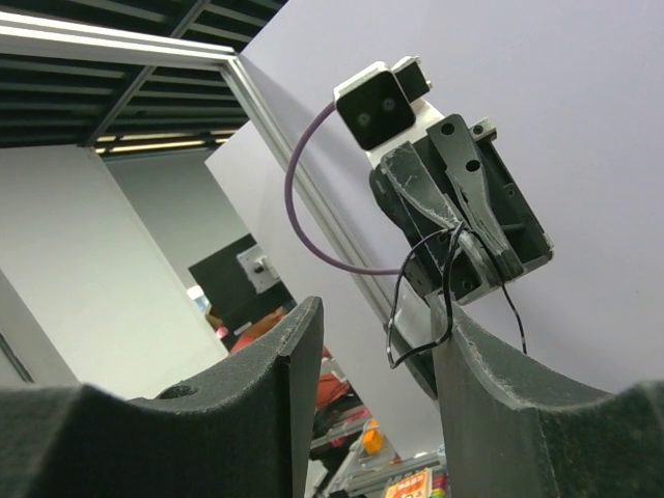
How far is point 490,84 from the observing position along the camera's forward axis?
0.65 m

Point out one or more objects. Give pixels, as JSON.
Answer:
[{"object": "black cable", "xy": [447, 279]}]

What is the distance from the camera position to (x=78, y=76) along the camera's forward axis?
2.71 meters

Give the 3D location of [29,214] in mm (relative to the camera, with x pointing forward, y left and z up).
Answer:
(2814, 1751, 201)

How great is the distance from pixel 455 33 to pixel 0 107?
275.0cm

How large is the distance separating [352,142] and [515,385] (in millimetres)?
756

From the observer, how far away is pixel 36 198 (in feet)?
9.46

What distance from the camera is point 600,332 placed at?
2.206 feet

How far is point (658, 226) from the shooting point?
593 millimetres

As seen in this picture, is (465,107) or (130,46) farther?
(465,107)

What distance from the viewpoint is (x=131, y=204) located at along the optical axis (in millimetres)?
3463

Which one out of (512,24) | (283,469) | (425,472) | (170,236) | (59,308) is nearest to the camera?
(283,469)

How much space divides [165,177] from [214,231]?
1.857ft

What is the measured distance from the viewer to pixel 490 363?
0.275 feet

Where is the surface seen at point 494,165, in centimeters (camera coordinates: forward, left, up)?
(26.8, -10.0, 5.1)

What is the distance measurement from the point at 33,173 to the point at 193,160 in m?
1.31

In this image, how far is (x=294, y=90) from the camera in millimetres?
817

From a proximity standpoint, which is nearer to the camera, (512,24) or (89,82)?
(512,24)
